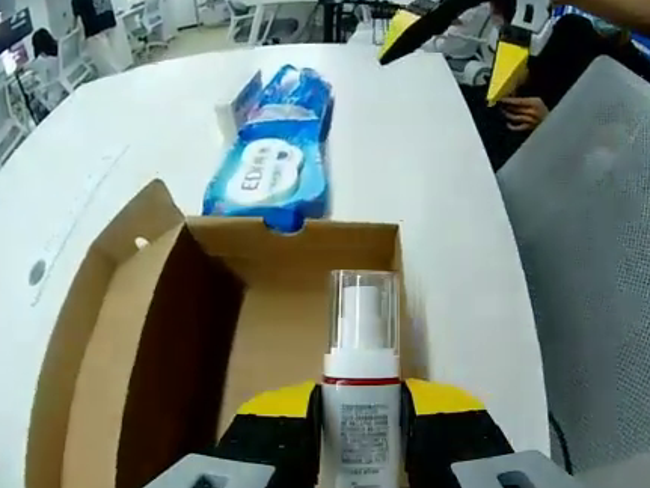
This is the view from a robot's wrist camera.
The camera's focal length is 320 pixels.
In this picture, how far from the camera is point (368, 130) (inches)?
16.6 inches
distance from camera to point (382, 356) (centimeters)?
10.5 centimeters
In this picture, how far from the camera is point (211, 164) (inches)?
15.5 inches
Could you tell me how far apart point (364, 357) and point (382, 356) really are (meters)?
0.006 meters
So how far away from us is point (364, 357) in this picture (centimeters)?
10.5 centimeters
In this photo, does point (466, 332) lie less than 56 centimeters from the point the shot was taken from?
yes
